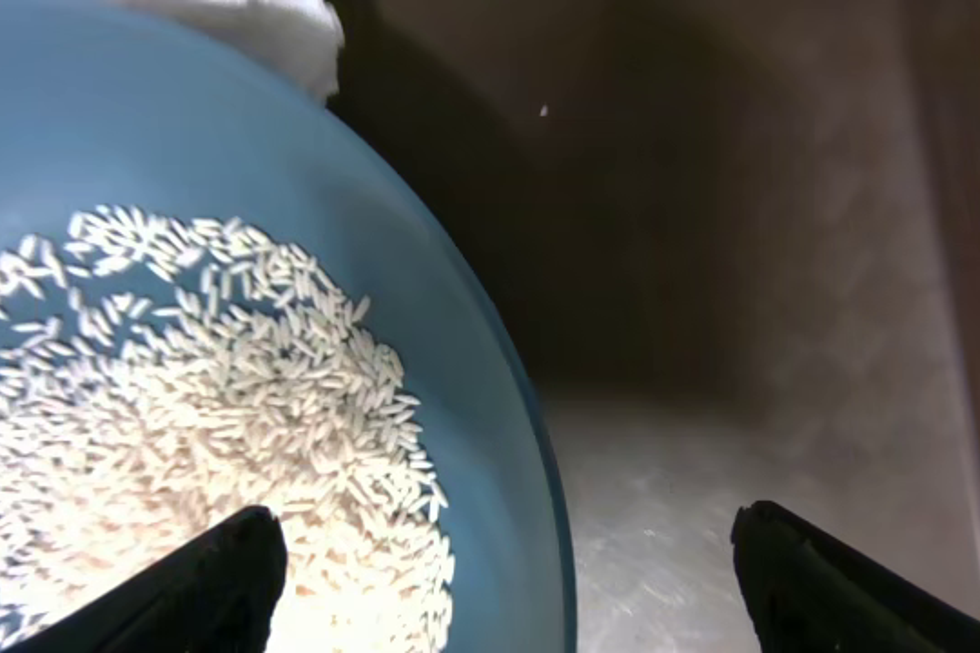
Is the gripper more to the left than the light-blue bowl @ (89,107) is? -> no
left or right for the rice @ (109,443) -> left
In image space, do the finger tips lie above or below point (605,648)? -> above
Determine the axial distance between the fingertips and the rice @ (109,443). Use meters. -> approx. 0.044m
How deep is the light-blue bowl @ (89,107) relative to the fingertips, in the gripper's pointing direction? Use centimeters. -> approx. 6.1cm
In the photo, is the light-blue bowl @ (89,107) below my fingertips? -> no
